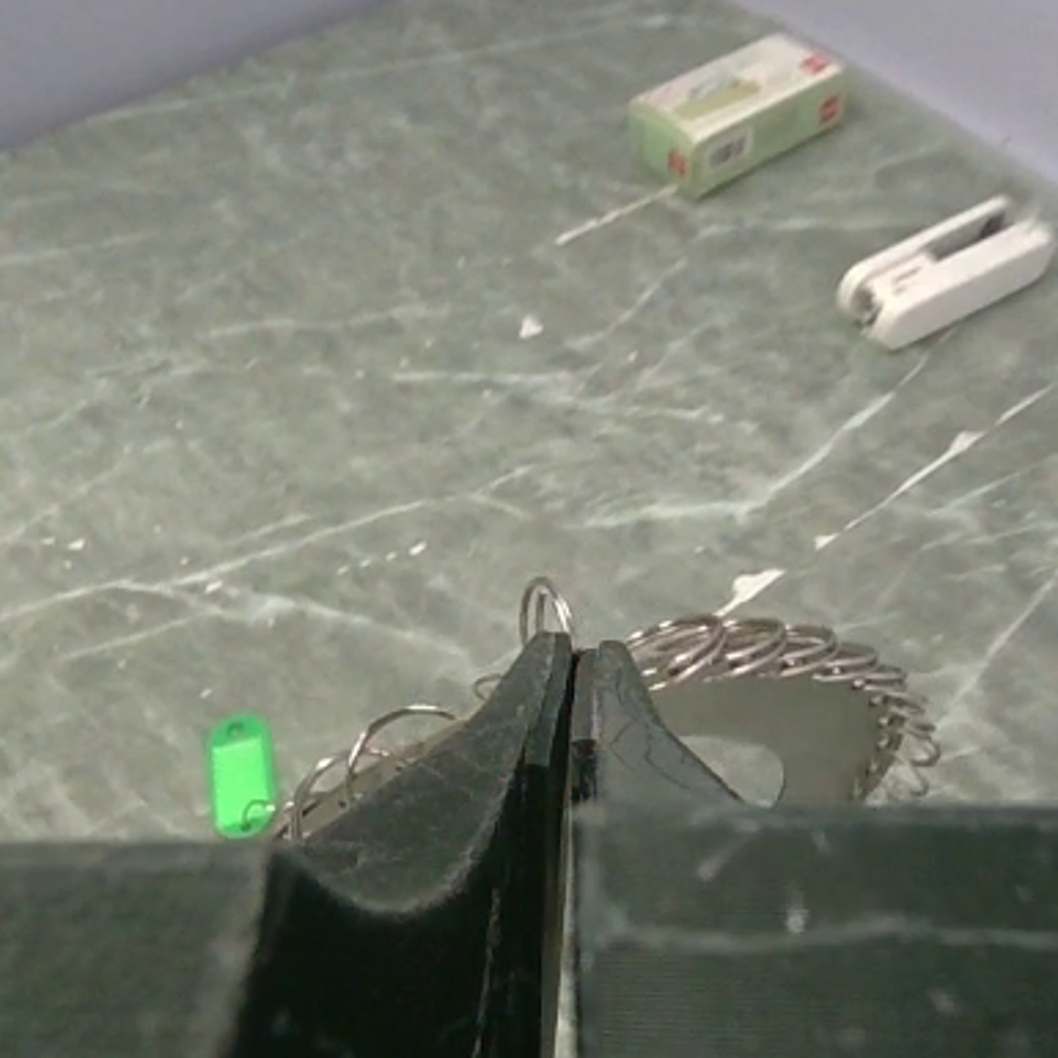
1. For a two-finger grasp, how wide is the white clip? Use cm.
About 4.3 cm, judging by the image.
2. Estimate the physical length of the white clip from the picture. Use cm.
It measures roughly 10.1 cm.
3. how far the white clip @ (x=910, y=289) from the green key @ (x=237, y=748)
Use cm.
About 34.1 cm.
